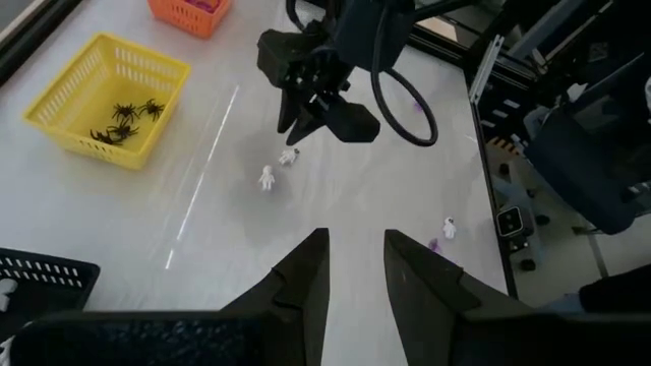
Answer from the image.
Q: Depth to the point at 617,88, please. (Unit: m)
A: 1.5 m
Q: Which sits closer to the camera, the point at 556,179 or the point at 274,106, in this frame?
A: The point at 274,106
Q: the depth at the point at 240,146? (Unit: m)
A: 0.5 m
Q: Is the point at 365,109 at a shallower depth than the point at 558,127? Yes or no?
A: Yes
Q: Estimate the real-world distance between the point at 591,138 and the point at 558,127. (Unit: m)
A: 0.2 m
Q: how far away is the point at 365,109 from the point at 274,106
(Unit: m)
A: 0.2 m
Q: How far from the camera would you say the point at 591,138 is? (Unit: m)
A: 1.6 m
Q: Estimate the true distance between the point at 240,146 and the point at 556,179. (Unit: m)
A: 1.4 m
